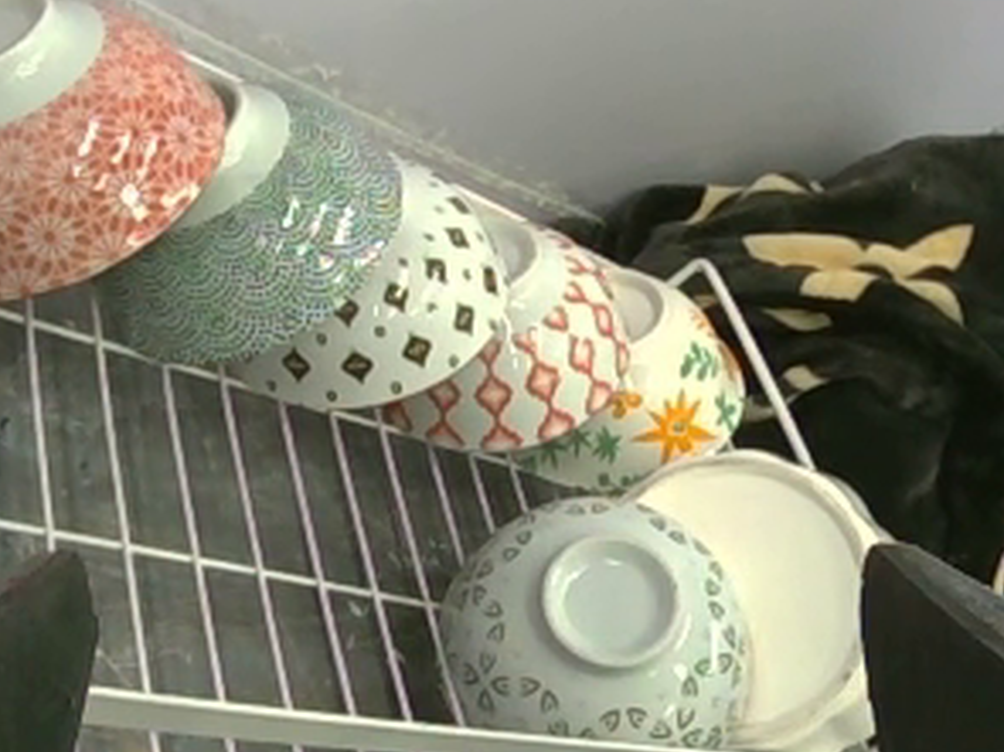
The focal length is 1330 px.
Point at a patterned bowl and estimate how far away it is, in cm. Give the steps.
Position in the image: (549, 376)
Edge pixels: (478, 447), (574, 248)
Size in the image = √((574 - 478)² + (447 - 248)²) = 221 px
True size ≈ 9.2 cm
Depth = focal length · true size / size in the image = 1330 · 9.2 / 221 = 55.4 cm
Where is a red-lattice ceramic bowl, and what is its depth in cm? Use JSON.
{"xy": [96, 127], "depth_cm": 38.4}
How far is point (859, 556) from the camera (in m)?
0.499
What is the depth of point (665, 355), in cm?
57.4
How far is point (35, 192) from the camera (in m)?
0.379
